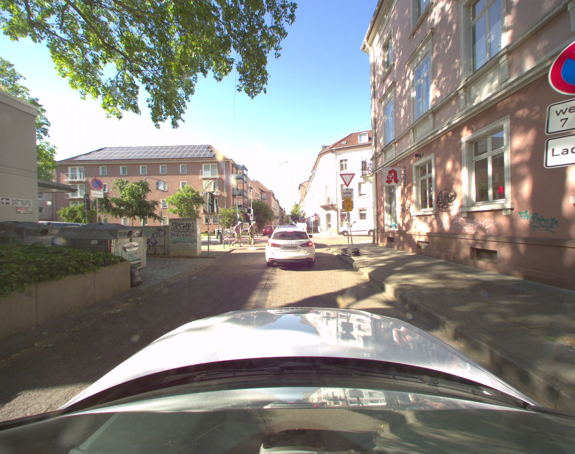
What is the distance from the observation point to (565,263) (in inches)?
154

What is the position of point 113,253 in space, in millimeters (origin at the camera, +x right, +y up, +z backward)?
(-4340, -664, -5259)

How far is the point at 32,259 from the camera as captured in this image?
12.0 feet

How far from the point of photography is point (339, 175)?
11.5 metres

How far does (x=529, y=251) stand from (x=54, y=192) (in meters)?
20.5

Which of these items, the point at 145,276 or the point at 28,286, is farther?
the point at 145,276

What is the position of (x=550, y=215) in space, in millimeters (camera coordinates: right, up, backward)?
(5029, 201, -4182)

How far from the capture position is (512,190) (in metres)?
4.91

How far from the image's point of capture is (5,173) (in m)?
9.42

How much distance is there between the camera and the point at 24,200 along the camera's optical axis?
10097 mm

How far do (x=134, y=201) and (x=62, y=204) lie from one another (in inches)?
1286

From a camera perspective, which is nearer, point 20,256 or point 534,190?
point 20,256

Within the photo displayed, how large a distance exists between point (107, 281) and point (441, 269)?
8241 mm

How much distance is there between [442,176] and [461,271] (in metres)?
3.32

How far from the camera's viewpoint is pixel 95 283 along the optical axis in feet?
14.8

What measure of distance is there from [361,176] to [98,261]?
12981 millimetres

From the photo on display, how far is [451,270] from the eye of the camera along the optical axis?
18.4ft

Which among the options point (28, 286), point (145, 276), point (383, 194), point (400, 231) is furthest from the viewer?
point (383, 194)

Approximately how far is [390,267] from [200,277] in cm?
590

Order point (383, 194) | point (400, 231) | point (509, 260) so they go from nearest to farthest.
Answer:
point (509, 260) → point (400, 231) → point (383, 194)

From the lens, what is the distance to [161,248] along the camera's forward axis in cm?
1092

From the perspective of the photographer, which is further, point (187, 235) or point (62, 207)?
point (62, 207)

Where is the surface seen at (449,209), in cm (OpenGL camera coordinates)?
(500, 50, -681)
